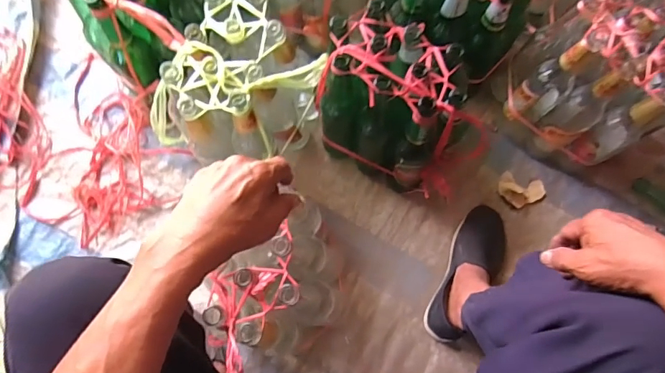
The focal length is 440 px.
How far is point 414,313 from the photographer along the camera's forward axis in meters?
0.780

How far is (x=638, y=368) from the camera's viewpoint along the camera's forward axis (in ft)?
1.016

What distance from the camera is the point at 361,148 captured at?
760 mm

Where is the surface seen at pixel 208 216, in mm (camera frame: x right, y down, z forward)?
(-98, 25, 357)

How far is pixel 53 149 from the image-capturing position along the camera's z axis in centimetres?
91.0

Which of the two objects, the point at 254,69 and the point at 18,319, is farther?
the point at 254,69

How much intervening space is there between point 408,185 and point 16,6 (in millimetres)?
946

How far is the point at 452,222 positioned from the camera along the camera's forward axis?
0.819m

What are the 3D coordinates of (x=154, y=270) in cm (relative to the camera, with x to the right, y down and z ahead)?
(-13.3, 6.4, 33.5)

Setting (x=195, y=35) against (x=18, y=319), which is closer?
(x=18, y=319)

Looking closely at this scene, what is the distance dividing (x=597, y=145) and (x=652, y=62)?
18.3 cm

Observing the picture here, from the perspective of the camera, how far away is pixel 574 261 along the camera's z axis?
1.302 ft

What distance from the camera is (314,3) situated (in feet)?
2.722

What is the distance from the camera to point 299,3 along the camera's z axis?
84.5 centimetres

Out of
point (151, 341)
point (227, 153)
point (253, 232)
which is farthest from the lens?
point (227, 153)

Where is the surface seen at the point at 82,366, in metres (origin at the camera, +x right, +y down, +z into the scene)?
(-0.168, 0.123, 0.301)

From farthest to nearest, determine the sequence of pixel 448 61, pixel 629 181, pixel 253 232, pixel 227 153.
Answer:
pixel 629 181 > pixel 227 153 > pixel 448 61 > pixel 253 232

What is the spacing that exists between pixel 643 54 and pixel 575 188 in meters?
0.273

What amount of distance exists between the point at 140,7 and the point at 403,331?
2.204ft

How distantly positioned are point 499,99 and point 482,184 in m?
0.178

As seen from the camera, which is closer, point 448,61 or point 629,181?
point 448,61

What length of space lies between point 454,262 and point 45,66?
916 millimetres

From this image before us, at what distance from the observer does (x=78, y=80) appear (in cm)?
96.0
